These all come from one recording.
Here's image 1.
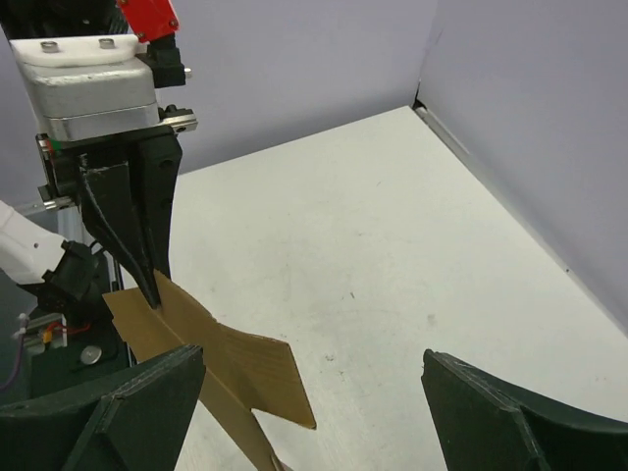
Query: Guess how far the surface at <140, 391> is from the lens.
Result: Looks like 9.5 cm.
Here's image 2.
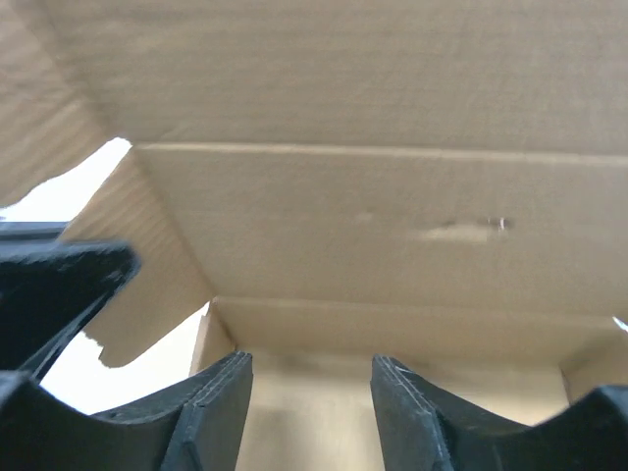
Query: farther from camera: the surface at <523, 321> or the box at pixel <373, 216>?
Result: That would be the surface at <523, 321>.
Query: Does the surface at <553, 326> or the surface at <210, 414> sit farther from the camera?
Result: the surface at <553, 326>
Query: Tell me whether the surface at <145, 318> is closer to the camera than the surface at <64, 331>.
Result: no
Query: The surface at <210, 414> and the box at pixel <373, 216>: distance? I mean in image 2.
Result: About 6.9 cm.
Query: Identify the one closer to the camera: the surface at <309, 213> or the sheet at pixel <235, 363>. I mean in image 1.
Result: Should be the sheet at pixel <235, 363>.
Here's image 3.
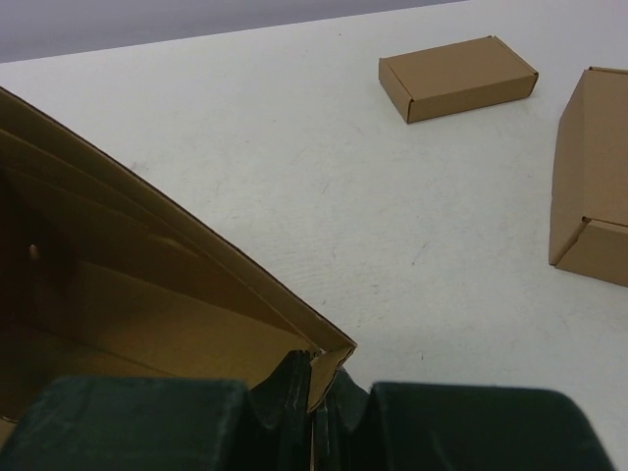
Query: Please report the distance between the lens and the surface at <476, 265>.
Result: Looks like 27.3 cm.
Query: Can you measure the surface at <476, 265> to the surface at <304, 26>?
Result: It comes to 41.7 cm.
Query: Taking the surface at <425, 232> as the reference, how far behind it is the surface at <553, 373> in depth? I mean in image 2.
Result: Roughly 7.0 cm.
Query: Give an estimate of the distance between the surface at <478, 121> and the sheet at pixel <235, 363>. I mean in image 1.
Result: I'd say 76.3 cm.
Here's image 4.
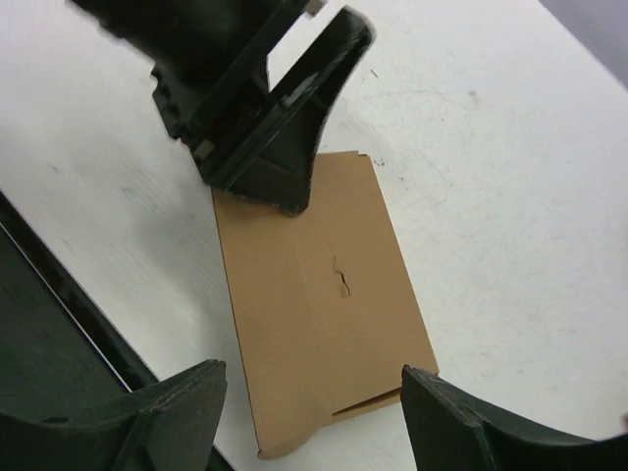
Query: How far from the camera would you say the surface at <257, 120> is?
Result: Estimated at 17.0 cm.
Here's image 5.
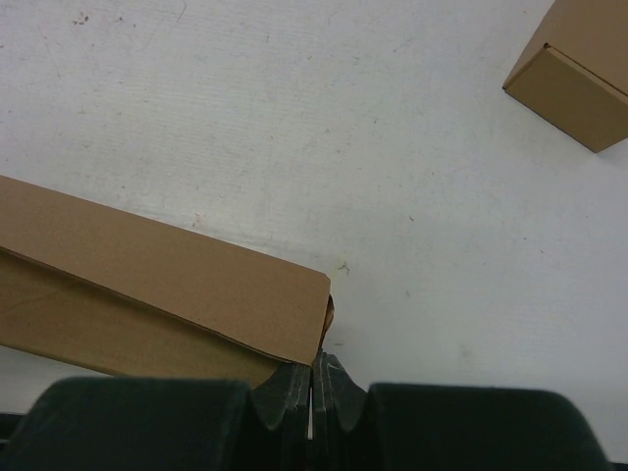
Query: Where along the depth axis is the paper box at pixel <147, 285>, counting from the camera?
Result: Estimated at 15.3 cm.
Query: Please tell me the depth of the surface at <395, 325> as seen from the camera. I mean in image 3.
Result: 25.0 cm.
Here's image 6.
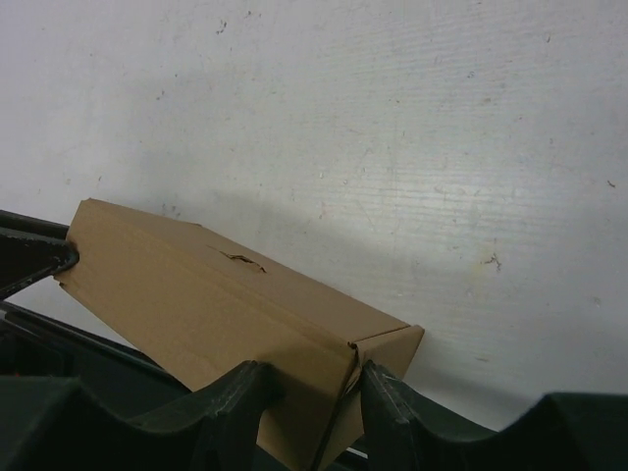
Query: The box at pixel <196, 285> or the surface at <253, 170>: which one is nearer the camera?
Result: Pretty sure it's the box at pixel <196, 285>.
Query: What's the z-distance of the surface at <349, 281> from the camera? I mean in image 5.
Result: That's 25.3 cm.
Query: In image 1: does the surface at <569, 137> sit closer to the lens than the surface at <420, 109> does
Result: yes
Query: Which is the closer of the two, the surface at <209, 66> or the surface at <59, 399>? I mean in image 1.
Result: The surface at <59, 399> is closer to the camera.
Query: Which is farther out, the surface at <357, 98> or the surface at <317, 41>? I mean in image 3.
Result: The farther one is the surface at <317, 41>.
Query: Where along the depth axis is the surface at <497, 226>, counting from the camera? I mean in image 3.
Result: That's 29.2 cm.
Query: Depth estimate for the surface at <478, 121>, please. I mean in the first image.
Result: It's 78.5 cm away.
